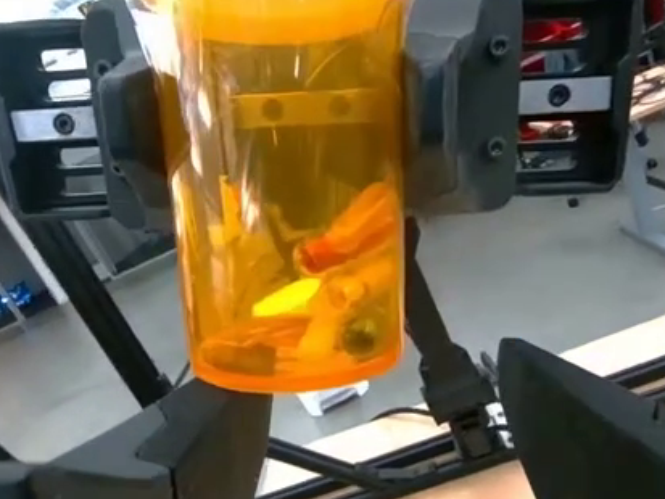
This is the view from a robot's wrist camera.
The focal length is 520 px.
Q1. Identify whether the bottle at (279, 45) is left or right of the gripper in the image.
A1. left

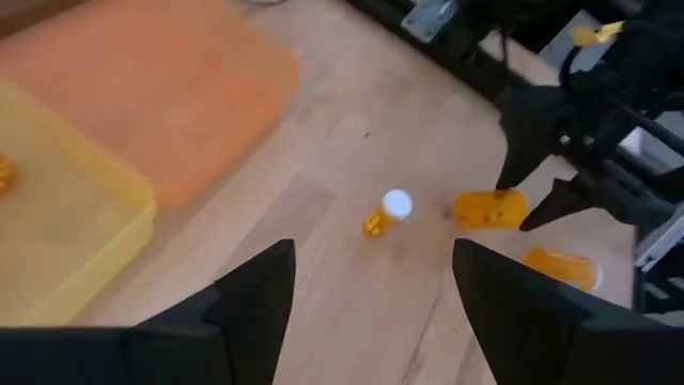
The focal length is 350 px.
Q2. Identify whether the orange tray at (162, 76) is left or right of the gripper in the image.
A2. left

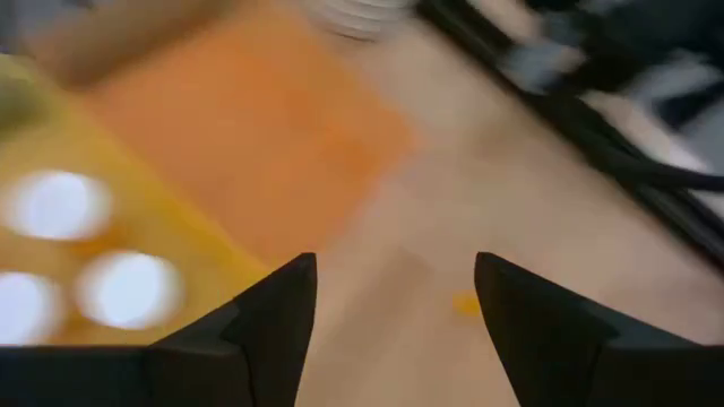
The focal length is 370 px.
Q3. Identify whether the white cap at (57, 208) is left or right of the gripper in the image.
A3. left

